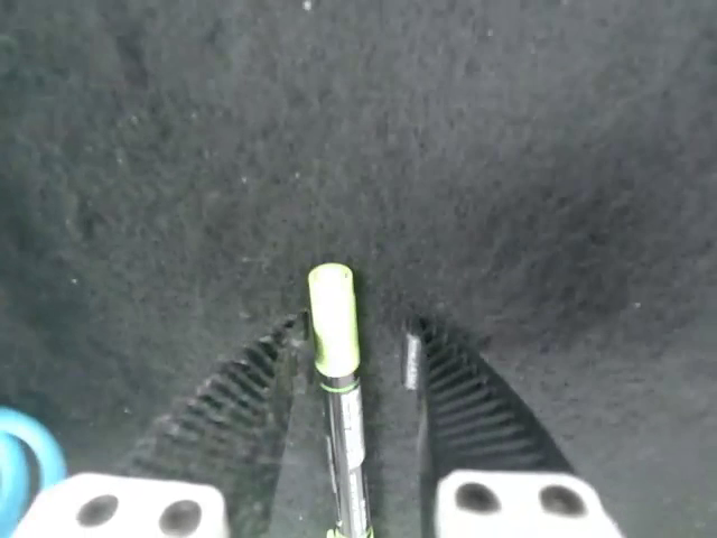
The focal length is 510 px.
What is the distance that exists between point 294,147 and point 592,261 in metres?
0.068

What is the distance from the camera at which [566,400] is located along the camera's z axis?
131 mm

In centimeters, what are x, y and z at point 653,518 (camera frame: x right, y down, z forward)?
(9.2, 7.8, 15.4)

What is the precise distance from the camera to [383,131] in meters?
0.099

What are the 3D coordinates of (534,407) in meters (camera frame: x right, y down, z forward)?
(0.048, 0.038, 0.133)

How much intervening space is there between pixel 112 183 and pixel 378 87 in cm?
6.0

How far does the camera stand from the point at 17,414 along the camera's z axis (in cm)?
14.5

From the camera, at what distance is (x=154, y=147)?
105 millimetres

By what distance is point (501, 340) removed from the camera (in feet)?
0.403

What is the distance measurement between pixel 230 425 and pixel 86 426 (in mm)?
85

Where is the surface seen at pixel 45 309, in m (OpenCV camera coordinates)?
(-0.078, 0.012, 0.129)

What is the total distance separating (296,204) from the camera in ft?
0.356

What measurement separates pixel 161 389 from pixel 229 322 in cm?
3.3

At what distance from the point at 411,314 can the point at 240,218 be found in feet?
0.150

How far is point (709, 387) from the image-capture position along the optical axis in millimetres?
125

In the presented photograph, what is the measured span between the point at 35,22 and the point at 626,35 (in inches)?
4.17

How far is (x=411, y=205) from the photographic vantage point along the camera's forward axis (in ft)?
0.349

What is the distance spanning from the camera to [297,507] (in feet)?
0.542
